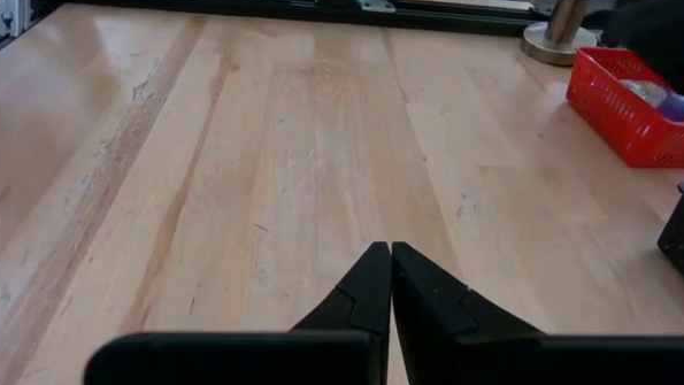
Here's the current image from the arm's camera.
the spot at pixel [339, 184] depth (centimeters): 29
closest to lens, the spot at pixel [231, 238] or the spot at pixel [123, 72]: spot at pixel [231, 238]
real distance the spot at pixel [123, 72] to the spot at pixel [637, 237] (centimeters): 49
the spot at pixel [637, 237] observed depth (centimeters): 28
